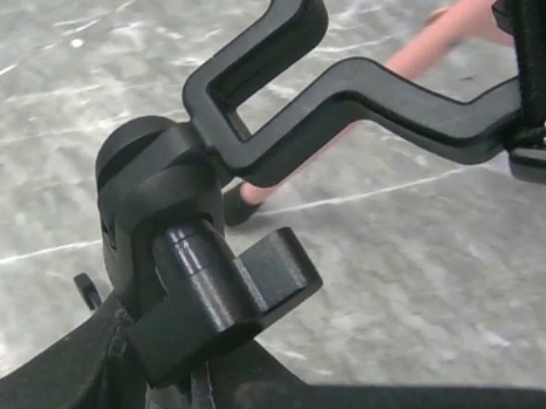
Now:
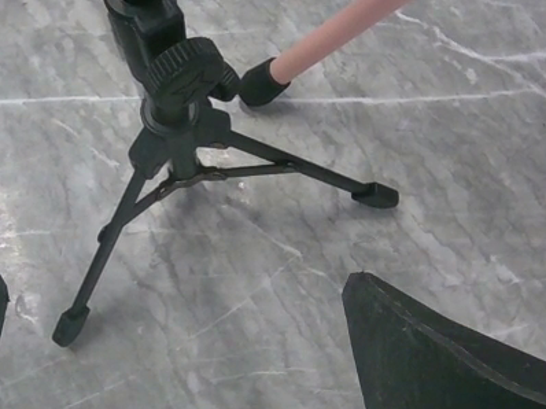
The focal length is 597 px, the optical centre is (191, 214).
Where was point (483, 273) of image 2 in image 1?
[474, 343]
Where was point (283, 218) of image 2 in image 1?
[283, 327]
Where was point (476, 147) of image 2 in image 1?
[441, 226]
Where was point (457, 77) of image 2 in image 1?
[409, 165]
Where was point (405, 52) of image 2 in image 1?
[358, 150]
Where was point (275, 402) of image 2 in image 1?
out of view
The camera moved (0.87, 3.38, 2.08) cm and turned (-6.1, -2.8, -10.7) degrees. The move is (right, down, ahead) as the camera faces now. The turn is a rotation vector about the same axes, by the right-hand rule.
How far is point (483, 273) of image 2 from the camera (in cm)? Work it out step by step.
Same point in image 1: (474, 343)
Lens distortion: small
Corrected for the turn = (474, 343) rotated by (6.1, 2.8, 10.7) degrees = (480, 333)
Shift in y = 333 - 273 = 60 px
Pixels from centre = 333 - 214 = 119 px
Depth = (focal length * move down - pixels from centre * move ahead) / shift = (597 * 3.38 - 119 * 2.08) / 60 = (2017.86 - 247.52) / 60 = 1770.34 / 60 = 29.5 cm
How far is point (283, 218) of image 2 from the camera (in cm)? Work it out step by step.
Same point in image 1: (283, 327)
Lens distortion: small
Corrected for the turn = (283, 327) rotated by (6.1, 2.8, 10.7) degrees = (295, 281)
Shift in y = 281 - 218 = 63 px
Pixels from centre = 281 - 214 = 67 px
Depth = (focal length * move down - pixels from centre * move ahead) / shift = (597 * 3.38 - 67 * 2.08) / 63 = (2017.86 - 139.36) / 63 = 1878.5 / 63 = 29.8 cm
